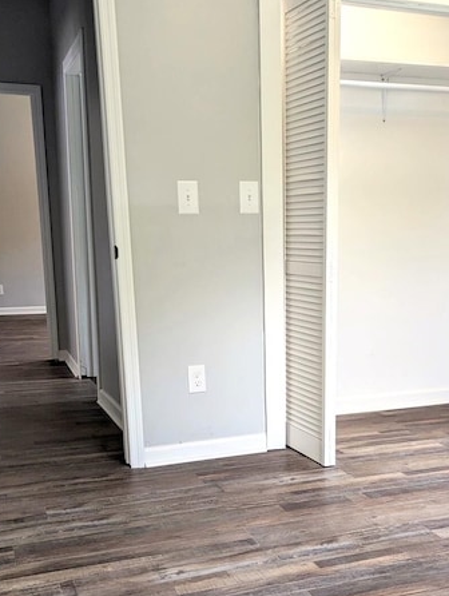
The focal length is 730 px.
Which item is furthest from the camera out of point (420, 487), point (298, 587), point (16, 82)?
point (16, 82)

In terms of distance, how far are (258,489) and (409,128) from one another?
2357 mm

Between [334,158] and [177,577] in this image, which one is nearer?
[177,577]

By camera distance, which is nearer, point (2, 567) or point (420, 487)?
point (2, 567)

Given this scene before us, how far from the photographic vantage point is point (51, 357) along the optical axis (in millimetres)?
6366

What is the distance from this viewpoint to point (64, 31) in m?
5.02

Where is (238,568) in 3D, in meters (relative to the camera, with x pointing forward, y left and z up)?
(2.25, -0.04, -0.86)

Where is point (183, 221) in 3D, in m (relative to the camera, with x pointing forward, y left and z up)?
(3.31, 0.17, 0.33)

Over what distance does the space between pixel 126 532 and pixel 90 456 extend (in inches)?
38.8

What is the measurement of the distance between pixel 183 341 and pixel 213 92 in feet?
3.56

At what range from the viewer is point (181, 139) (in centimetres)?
328

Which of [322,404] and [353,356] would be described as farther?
[353,356]

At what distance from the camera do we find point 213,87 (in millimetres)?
3309

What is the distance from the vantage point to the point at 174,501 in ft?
9.40

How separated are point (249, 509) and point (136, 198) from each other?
140cm

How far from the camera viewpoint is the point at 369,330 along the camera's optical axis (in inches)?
167

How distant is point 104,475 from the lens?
3.23 metres

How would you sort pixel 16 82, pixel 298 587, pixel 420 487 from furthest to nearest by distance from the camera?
pixel 16 82, pixel 420 487, pixel 298 587

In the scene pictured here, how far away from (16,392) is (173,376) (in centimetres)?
209

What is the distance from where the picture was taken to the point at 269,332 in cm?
346

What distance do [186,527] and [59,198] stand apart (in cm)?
396

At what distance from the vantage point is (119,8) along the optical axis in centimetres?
317

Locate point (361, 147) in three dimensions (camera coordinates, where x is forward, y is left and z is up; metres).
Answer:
(4.18, -0.77, 0.83)
